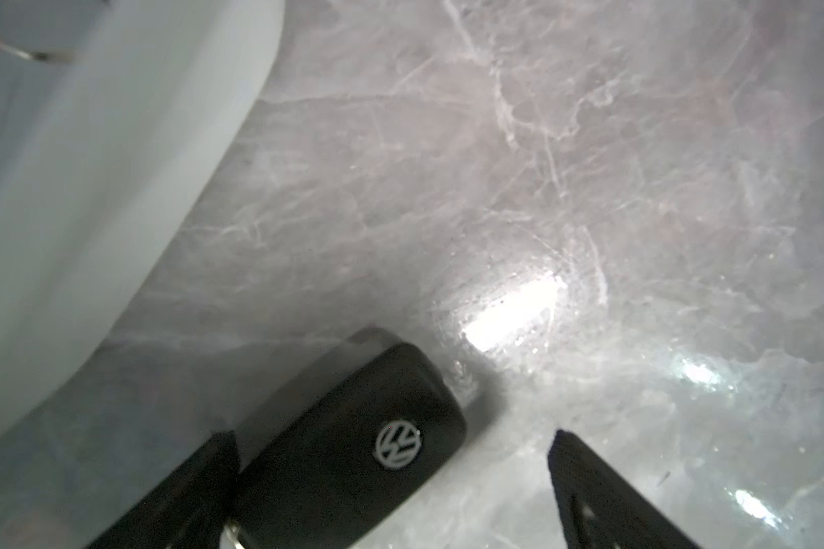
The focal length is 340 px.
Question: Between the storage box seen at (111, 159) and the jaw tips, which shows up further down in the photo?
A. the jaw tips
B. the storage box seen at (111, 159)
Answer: A

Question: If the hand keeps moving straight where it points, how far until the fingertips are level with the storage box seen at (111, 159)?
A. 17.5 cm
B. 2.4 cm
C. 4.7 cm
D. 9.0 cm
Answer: B

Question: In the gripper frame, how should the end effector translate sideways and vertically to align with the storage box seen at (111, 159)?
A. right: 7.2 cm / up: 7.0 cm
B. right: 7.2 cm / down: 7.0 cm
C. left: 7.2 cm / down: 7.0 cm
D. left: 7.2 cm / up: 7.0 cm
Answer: D

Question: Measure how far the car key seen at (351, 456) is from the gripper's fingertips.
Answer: 1.5 cm.

